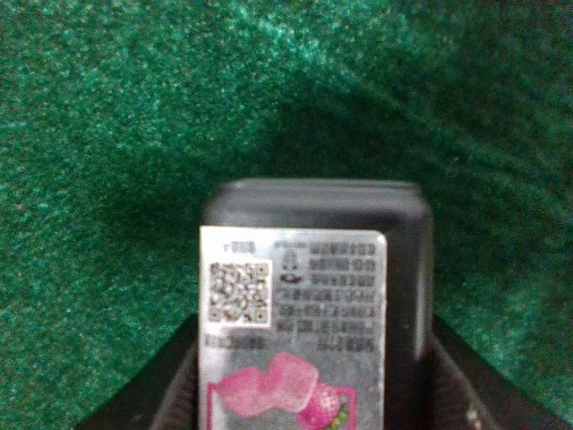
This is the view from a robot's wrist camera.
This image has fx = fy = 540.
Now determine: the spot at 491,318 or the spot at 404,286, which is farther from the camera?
the spot at 491,318

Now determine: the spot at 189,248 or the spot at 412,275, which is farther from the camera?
the spot at 189,248

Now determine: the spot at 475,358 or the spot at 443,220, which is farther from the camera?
the spot at 443,220

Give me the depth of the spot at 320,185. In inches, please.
about 3.8 in

